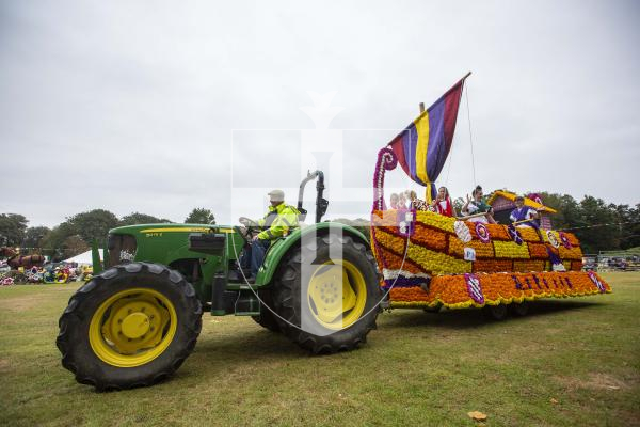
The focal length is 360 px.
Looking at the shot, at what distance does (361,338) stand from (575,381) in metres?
2.05

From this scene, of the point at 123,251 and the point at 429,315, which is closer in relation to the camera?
the point at 123,251

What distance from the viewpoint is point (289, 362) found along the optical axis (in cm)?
378

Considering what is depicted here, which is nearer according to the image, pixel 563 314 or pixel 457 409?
pixel 457 409

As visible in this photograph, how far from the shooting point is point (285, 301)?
3881mm

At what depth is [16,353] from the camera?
438cm

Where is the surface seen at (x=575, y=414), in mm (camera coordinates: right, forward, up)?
(1671, 2373, -1315)

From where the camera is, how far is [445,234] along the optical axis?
222 inches

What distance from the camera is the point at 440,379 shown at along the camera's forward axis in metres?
3.08

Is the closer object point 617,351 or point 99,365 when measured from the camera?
point 99,365

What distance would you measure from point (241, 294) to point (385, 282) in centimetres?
249

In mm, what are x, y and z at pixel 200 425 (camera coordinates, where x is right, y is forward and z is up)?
(-785, 2373, -1385)

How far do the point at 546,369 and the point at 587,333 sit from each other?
1.94m

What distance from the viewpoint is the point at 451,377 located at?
312 cm

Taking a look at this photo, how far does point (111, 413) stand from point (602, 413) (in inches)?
131

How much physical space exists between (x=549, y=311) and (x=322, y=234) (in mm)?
5092

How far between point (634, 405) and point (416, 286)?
10.3ft

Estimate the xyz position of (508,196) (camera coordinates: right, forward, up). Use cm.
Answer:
(495, 954, 43)

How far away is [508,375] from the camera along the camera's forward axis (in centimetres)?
312

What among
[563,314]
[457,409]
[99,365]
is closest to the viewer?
[457,409]

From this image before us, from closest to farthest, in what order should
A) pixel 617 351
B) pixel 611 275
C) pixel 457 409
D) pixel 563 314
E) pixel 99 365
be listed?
pixel 457 409
pixel 99 365
pixel 617 351
pixel 563 314
pixel 611 275

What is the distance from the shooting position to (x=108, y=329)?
3232mm

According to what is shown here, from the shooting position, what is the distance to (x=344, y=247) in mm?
4367
